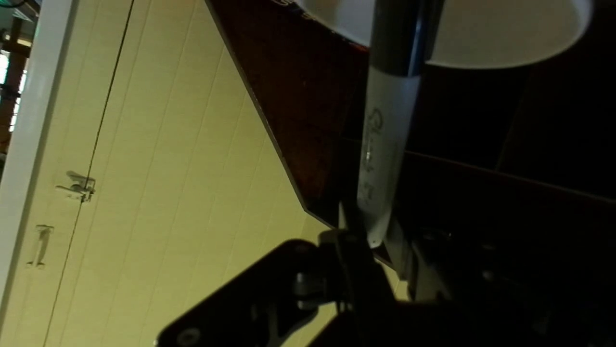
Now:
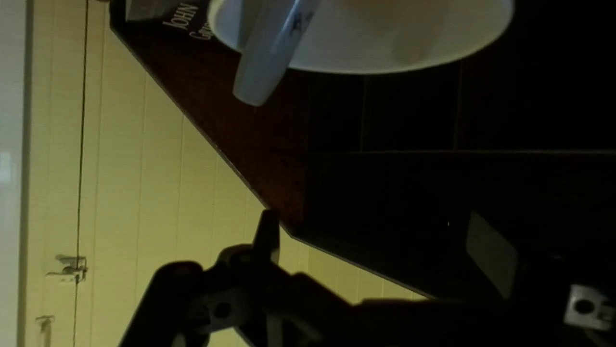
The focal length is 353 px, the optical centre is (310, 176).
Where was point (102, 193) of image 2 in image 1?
[123, 122]
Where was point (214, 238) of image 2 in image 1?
[220, 188]
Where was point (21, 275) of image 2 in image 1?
[31, 182]
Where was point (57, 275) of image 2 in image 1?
[65, 190]
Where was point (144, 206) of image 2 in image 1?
[160, 145]
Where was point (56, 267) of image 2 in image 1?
[65, 182]
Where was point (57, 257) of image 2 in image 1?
[68, 173]
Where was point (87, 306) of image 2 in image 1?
[86, 226]
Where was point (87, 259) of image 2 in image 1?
[96, 181]
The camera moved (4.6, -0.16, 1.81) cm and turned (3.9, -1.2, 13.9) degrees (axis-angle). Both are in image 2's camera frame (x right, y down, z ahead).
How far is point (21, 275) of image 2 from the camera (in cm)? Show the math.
Same point in image 1: (31, 182)
Lens distortion: small
With the camera's turn undone = (31, 182) rotated by (-3.9, 1.2, -13.9) degrees = (52, 271)
Disparity in x = 52 − 21 = 31 px
Pixels from centre = 52 − 310 = -258 px
Depth = (focal length × move right − pixels from centre × move ahead) ÷ disparity = (353 × 4.6 − (-258) × 1.81) ÷ 31 = (1623.8 − (-466.98)) ÷ 31 = 2090.78 ÷ 31 = 67.4 cm
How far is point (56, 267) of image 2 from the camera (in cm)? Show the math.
Same point in image 1: (65, 182)
Lens distortion: small
With the camera's turn undone = (65, 182) rotated by (-3.9, 1.2, -13.9) degrees = (85, 263)
Disparity in x = 85 − 56 = 29 px
Pixels from centre = 85 − 310 = -225 px
Depth = (focal length × move right − pixels from centre × move ahead) ÷ disparity = (353 × 4.6 − (-225) × 1.81) ÷ 29 = (1623.8 − (-407.25)) ÷ 29 = 2031.05 ÷ 29 = 70.0 cm
